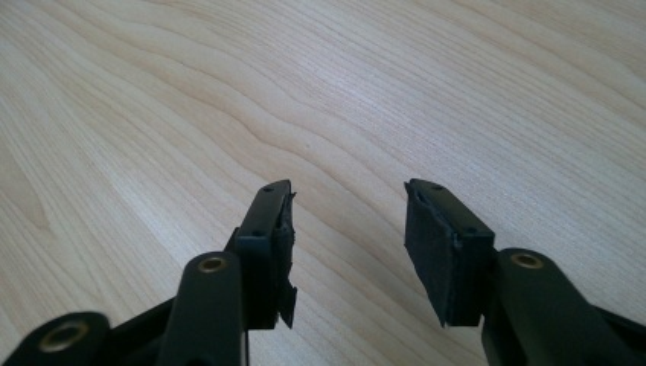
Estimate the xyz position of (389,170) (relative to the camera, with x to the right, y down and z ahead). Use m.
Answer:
(0.031, -0.006, 0.152)

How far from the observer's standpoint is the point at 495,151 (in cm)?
14.7

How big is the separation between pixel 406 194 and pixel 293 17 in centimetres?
11.7

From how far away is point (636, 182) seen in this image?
0.444 ft

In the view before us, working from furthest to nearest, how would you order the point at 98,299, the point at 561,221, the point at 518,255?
the point at 98,299
the point at 561,221
the point at 518,255

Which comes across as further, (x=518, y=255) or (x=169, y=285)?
(x=169, y=285)

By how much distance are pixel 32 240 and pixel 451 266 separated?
0.672 ft

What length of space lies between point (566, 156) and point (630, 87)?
4.4cm

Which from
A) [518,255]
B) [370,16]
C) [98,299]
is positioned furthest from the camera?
[370,16]

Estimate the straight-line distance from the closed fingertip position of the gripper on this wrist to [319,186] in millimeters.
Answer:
44

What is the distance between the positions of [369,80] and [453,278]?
0.391 feet

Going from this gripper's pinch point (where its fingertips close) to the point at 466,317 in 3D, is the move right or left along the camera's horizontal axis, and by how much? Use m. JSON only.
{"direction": "right", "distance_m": 0.024}

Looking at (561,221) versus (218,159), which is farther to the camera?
(218,159)

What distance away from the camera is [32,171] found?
183 millimetres

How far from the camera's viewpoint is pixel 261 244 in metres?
0.071

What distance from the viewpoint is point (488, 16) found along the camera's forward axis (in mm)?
166

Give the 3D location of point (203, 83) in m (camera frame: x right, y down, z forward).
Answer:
(-0.065, -0.055, 0.182)

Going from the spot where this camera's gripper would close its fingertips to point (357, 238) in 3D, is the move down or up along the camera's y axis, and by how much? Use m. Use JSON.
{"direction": "down", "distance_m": 0.018}

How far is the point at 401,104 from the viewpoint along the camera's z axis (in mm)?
160

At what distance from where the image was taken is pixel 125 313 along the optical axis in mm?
152

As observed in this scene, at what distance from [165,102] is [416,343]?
172 mm

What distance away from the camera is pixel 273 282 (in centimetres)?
7.3

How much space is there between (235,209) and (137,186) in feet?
0.183

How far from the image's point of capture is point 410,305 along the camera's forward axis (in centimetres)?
13.5

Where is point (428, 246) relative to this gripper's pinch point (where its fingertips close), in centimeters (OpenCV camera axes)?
(1.8, 1.0, -2.8)

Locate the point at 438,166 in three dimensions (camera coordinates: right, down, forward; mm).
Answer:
(52, -7, 149)

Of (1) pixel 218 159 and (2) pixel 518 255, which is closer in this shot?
(2) pixel 518 255
